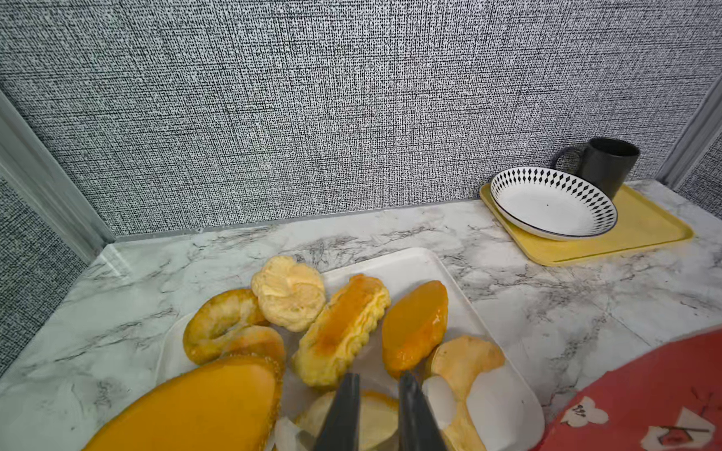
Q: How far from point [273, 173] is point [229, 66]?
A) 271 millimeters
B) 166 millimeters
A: B
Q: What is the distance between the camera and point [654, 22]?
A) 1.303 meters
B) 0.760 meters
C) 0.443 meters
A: C
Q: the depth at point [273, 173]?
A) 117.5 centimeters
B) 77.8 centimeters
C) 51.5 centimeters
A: C
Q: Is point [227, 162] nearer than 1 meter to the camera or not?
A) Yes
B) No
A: A
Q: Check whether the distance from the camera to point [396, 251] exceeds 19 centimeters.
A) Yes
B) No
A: A
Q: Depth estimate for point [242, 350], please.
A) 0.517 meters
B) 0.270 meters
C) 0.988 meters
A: B
